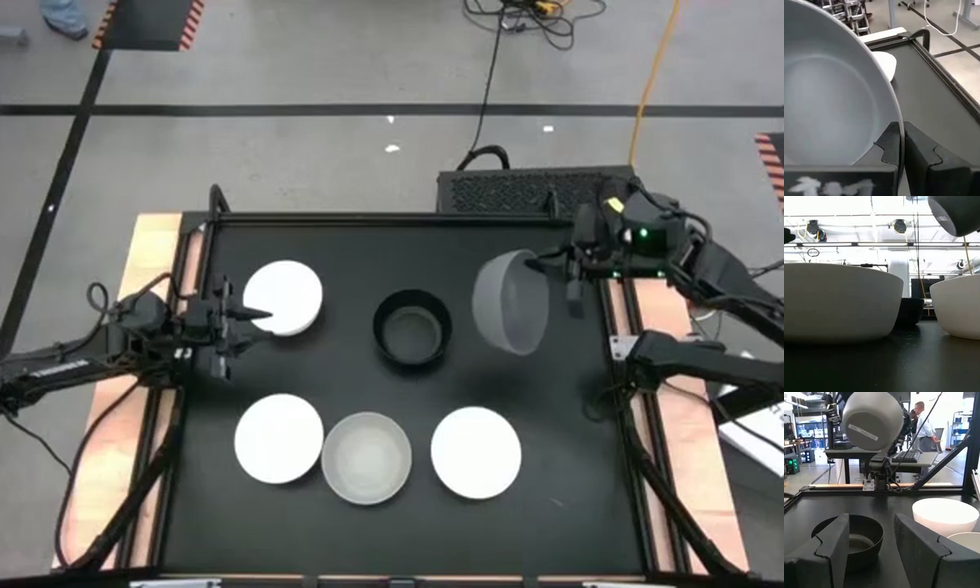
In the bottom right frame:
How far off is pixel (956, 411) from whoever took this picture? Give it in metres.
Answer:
4.653 metres
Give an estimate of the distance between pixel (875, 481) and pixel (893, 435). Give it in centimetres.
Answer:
37.3 centimetres
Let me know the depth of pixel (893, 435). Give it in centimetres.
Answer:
44.0 centimetres
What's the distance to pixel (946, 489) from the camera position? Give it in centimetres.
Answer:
81.1 centimetres
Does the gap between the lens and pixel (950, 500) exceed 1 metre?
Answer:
No
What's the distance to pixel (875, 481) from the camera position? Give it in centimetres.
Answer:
79.5 centimetres
